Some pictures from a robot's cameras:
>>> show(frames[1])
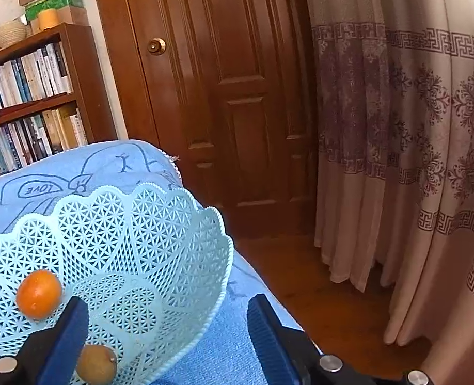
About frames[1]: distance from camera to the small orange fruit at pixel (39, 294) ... 19 cm.
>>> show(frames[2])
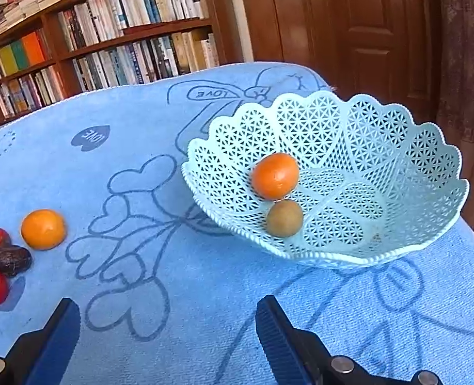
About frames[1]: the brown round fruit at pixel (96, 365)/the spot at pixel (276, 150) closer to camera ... The brown round fruit at pixel (96, 365).
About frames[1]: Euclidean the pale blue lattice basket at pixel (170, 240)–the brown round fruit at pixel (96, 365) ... 12 cm.
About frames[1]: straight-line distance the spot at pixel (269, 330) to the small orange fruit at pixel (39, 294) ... 18 cm.
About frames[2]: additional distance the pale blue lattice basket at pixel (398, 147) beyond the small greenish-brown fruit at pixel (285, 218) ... 4 cm.
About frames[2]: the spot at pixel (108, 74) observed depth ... 131 cm.
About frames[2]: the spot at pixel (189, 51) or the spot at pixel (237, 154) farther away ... The spot at pixel (189, 51).
